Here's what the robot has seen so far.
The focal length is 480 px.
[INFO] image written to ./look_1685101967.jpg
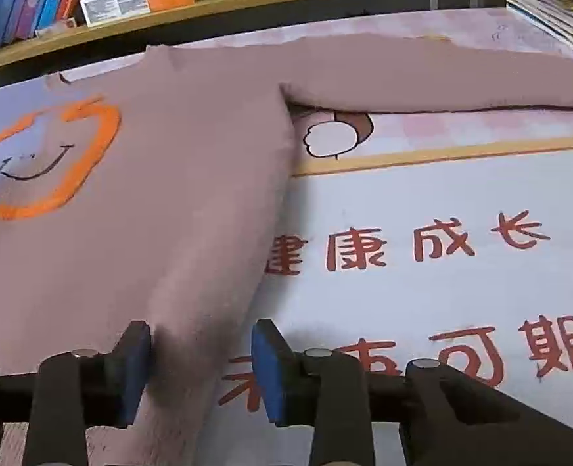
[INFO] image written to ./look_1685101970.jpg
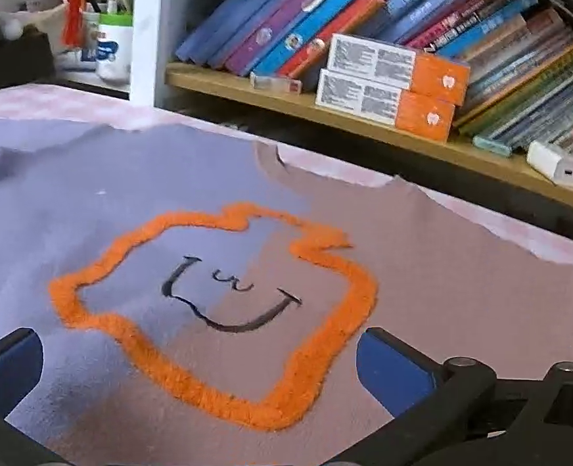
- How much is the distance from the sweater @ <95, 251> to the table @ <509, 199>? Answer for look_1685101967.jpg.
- About 0.189 m apart.
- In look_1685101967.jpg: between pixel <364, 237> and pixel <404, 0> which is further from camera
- It would be pixel <404, 0>.
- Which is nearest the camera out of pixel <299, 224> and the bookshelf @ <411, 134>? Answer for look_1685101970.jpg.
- Pixel <299, 224>.
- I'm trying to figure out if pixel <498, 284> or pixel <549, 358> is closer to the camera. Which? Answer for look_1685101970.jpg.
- pixel <549, 358>
